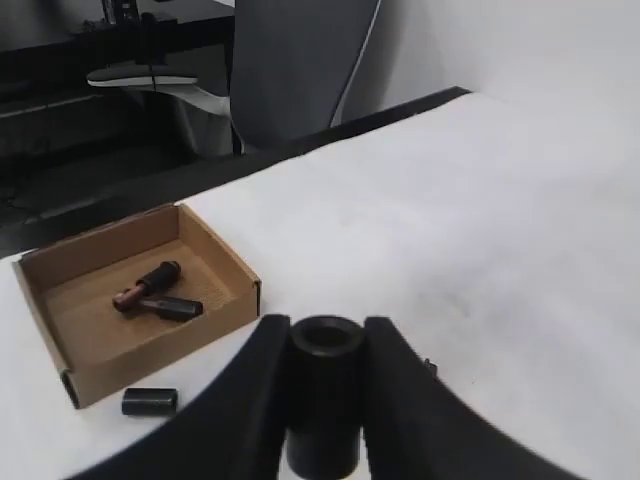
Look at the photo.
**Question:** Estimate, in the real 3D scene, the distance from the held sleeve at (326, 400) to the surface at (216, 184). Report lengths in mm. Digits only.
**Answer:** 530

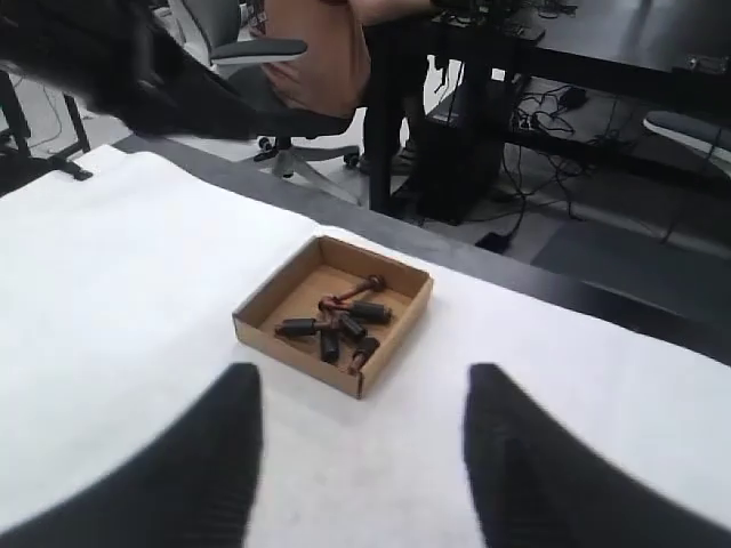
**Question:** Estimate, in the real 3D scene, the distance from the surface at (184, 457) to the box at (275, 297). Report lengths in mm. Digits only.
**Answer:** 533

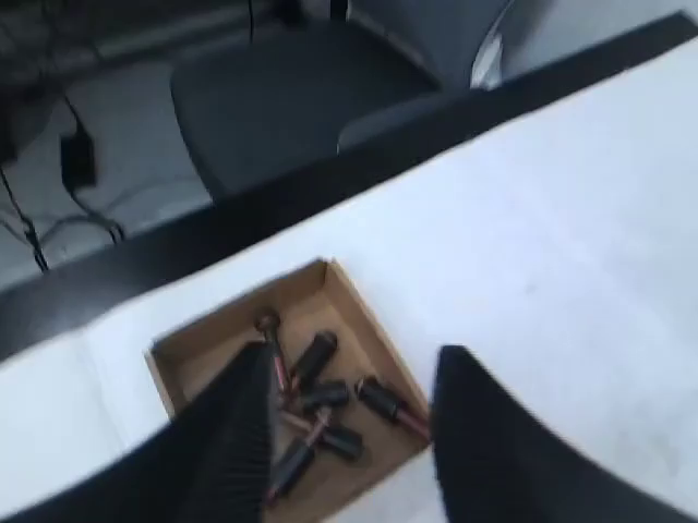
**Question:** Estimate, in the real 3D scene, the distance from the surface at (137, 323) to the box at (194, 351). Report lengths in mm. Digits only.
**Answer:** 57

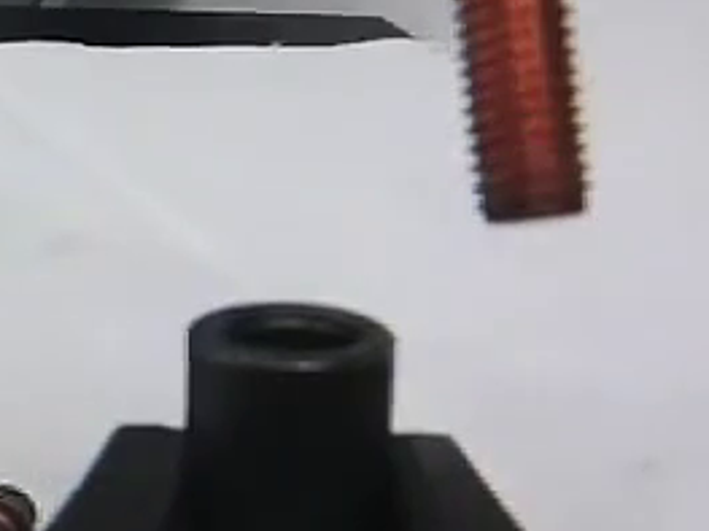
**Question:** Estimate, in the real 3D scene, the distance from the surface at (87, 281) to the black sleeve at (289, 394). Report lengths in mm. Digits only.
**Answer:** 366

